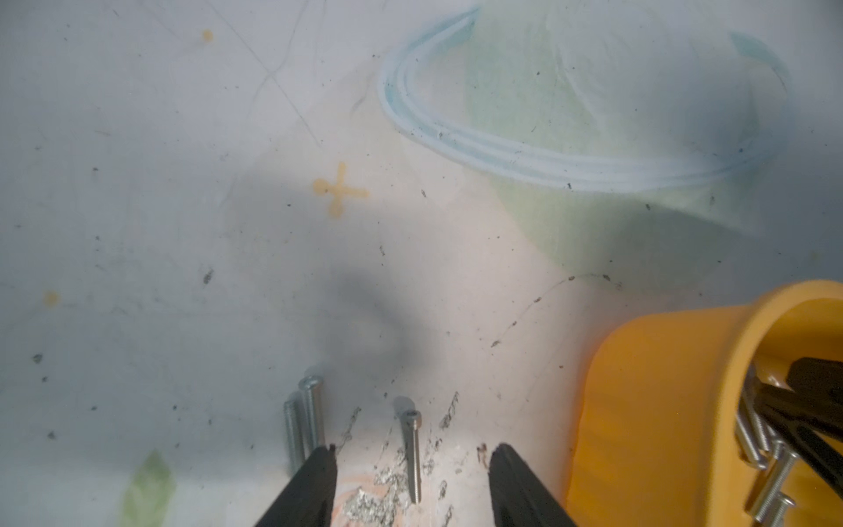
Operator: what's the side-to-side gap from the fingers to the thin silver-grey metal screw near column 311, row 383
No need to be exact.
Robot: The left/right gap between the gripper fingers and the thin silver-grey metal screw near column 311, row 383 measures 4 centimeters to the left.
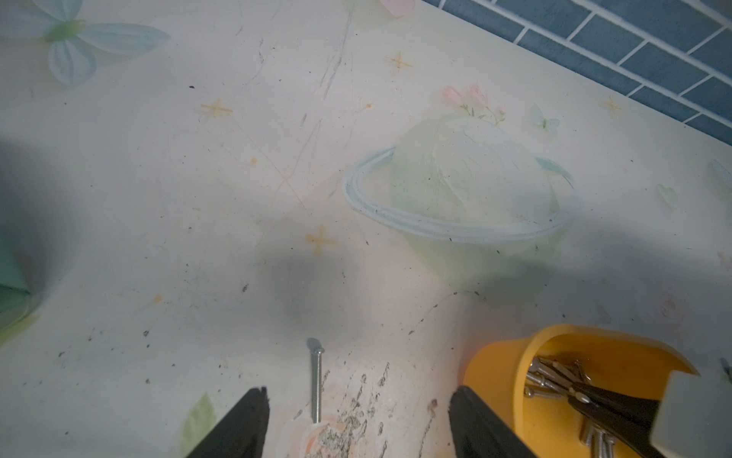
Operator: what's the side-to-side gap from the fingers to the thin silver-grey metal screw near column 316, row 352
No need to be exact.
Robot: The left/right gap between the gripper fingers and the thin silver-grey metal screw near column 316, row 352 measures 3 centimeters to the left.
